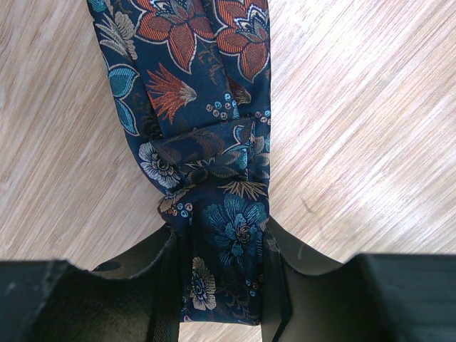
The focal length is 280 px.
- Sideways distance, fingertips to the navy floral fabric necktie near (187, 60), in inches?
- That's 0.5 inches to the left.
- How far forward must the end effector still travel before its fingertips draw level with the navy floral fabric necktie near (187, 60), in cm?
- Still 2.1 centimeters.
